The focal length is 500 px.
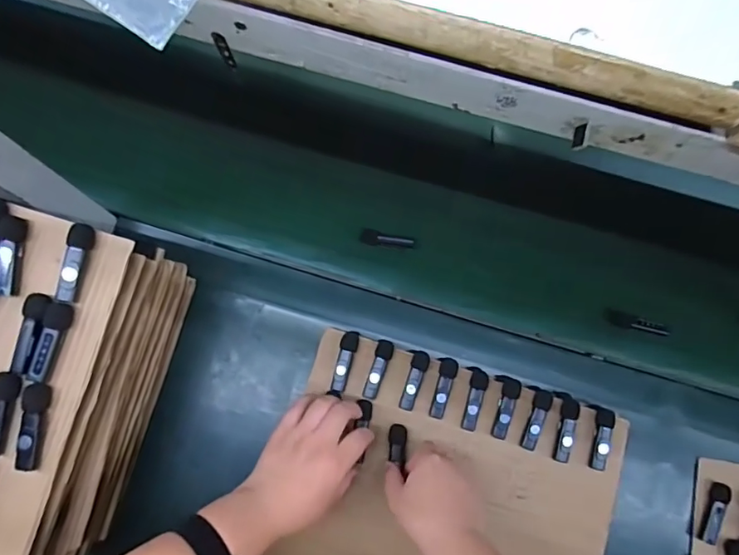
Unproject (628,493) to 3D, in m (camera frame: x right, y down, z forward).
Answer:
(0.289, 0.241, 0.560)

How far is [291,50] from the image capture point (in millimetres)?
204

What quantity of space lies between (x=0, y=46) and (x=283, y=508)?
513mm

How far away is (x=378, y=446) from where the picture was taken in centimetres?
54.0

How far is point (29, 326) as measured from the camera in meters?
0.403

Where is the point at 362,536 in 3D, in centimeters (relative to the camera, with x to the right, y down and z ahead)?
(-0.7, 27.2, 52.7)

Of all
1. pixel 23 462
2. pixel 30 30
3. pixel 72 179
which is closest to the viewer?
pixel 23 462

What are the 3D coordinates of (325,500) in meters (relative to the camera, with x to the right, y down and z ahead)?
(-0.039, 0.198, 0.445)

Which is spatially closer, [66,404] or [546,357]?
[66,404]

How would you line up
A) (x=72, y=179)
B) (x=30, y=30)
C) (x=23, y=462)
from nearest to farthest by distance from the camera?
(x=23, y=462) → (x=30, y=30) → (x=72, y=179)

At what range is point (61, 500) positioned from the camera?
42.8 cm

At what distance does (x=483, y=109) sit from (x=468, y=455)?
1.396ft

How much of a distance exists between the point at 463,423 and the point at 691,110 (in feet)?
1.416

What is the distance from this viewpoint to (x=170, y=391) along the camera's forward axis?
22.81 inches

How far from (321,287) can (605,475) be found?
383 millimetres

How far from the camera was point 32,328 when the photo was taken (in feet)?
1.325

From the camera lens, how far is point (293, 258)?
633 mm

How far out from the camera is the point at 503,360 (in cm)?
59.7

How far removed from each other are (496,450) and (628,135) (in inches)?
16.60

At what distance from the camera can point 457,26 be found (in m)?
0.165

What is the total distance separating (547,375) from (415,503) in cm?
24.9

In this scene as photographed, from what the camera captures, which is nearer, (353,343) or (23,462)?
(23,462)
